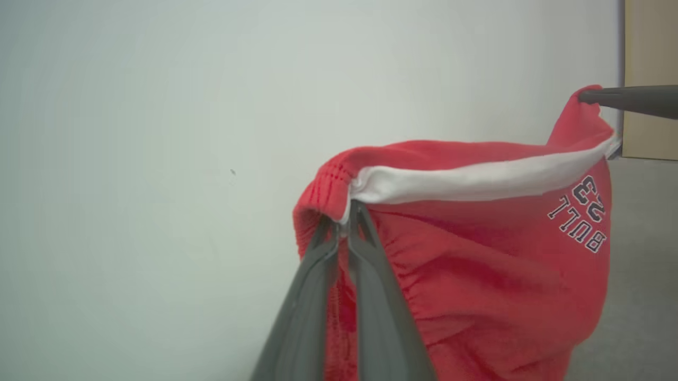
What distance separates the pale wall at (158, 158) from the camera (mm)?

About 363 mm

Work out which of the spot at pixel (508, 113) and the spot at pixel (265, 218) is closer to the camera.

The spot at pixel (265, 218)

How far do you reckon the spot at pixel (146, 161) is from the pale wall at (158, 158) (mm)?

About 15 mm

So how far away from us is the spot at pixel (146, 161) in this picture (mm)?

About 357 mm

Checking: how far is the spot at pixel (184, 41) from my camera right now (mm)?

About 358 mm

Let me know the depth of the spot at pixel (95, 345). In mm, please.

About 356 mm

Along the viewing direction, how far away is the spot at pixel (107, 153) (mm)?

About 336 mm

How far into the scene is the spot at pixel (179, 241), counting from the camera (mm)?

About 389 mm

